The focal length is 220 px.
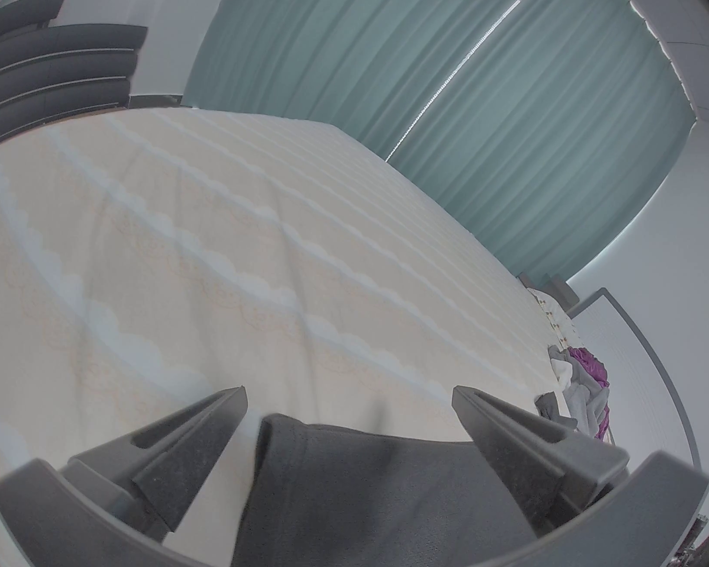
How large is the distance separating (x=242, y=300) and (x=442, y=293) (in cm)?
27.0

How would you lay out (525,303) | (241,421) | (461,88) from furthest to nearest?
1. (461,88)
2. (525,303)
3. (241,421)

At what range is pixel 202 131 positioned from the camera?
0.781ft

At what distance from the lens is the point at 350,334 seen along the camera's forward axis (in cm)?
16.2

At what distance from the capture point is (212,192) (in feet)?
0.574

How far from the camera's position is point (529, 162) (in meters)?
1.102

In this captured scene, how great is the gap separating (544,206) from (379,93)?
1327mm

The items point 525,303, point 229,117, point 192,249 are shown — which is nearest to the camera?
point 192,249

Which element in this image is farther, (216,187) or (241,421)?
(216,187)

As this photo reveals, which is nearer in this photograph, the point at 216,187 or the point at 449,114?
the point at 216,187

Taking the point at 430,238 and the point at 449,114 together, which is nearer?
the point at 430,238

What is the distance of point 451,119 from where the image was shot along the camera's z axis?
1.088m

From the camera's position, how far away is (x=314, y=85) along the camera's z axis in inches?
44.69

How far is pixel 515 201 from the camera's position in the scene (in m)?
1.267

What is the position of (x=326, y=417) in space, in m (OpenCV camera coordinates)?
(-0.015, 0.073, 0.111)

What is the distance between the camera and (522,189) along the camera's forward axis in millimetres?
1211

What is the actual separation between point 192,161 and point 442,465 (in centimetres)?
34.8

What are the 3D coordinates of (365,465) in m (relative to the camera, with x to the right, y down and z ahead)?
(0.006, 0.095, 0.097)

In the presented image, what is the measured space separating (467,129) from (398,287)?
141.2 cm

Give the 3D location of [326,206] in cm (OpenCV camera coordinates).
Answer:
(-3.6, -10.0, 28.1)

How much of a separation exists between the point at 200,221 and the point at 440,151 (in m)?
1.460

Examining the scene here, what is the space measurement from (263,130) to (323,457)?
50.7 centimetres

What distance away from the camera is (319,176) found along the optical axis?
1.139ft
